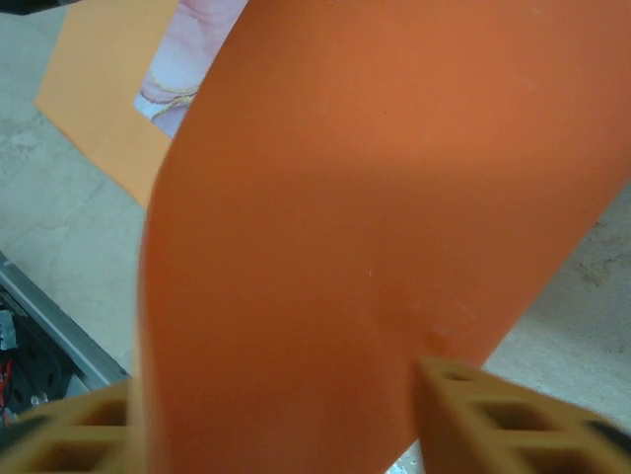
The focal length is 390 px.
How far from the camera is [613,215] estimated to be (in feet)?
0.480

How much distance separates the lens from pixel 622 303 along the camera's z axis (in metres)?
0.143

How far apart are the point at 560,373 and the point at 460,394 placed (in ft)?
0.352

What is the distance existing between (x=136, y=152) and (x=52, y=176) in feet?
0.369

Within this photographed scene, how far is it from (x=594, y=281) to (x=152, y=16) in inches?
12.56

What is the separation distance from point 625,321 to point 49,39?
0.465 m

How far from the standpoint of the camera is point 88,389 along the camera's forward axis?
0.955 feet

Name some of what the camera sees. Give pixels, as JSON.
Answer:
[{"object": "curved orange paper", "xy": [375, 197]}, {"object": "box", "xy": [182, 69]}]

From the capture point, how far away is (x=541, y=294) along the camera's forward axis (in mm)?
156

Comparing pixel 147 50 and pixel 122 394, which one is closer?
pixel 122 394

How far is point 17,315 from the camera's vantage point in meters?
0.339

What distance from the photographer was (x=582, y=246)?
150mm

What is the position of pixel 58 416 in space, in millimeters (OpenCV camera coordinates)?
(-43, 31, 65)

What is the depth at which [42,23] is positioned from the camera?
0.360 m

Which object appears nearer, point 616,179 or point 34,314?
point 616,179

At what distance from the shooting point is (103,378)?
28.3 centimetres

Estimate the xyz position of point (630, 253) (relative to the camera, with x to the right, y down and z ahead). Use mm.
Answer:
(118, 7, 143)

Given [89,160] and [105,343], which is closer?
[105,343]
